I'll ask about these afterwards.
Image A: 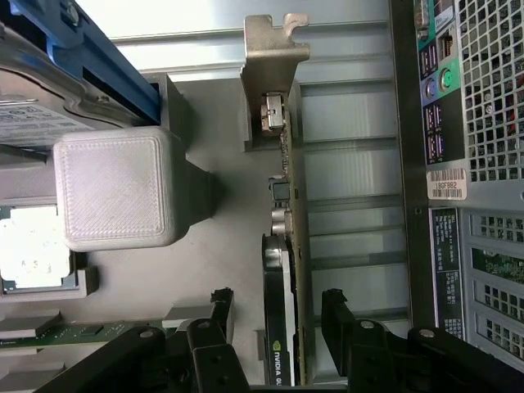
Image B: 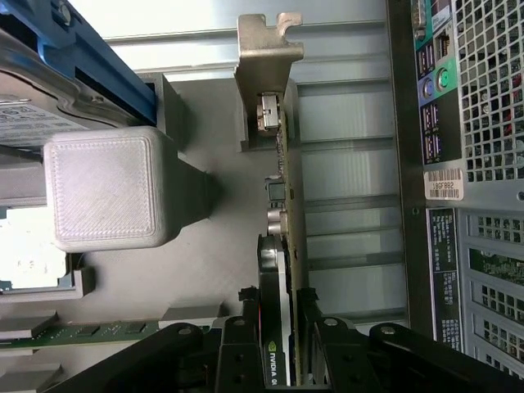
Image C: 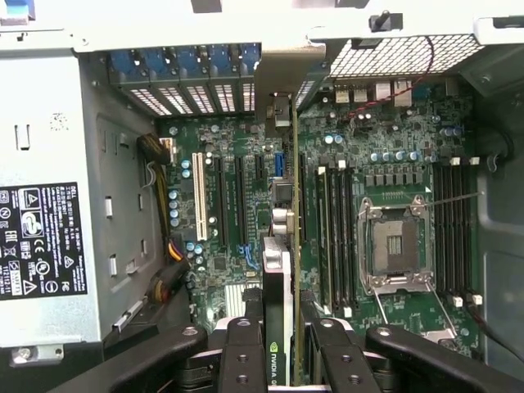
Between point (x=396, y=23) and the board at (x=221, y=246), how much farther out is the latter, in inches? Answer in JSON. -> {"value_in": 5.7}
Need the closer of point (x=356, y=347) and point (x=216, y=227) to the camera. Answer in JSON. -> {"value": "point (x=356, y=347)"}
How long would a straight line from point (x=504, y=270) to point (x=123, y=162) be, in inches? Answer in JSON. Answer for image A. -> {"value_in": 7.6}
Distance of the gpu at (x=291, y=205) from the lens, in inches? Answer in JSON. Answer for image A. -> {"value_in": 5.4}
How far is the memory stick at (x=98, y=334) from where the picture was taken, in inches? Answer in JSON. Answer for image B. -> {"value_in": 7.7}
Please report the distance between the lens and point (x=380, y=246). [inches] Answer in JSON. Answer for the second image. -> {"value_in": 8.7}
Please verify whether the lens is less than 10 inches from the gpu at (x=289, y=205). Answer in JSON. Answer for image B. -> {"value": true}
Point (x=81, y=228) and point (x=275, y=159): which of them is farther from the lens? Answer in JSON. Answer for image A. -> {"value": "point (x=275, y=159)"}
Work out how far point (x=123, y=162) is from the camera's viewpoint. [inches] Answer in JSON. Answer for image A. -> {"value_in": 2.9}
